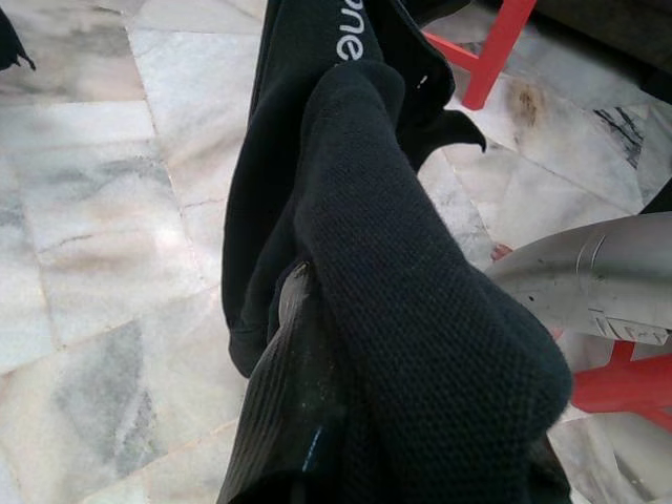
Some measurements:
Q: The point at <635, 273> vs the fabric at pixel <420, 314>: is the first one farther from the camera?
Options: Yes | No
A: Yes
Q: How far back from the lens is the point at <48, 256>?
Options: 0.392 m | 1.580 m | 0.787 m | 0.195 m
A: 0.787 m
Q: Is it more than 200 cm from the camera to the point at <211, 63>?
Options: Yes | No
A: No
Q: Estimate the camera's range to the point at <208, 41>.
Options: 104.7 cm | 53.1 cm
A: 104.7 cm
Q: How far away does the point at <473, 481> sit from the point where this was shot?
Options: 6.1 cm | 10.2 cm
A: 6.1 cm
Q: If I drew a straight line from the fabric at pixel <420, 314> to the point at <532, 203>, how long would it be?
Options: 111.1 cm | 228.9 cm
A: 111.1 cm
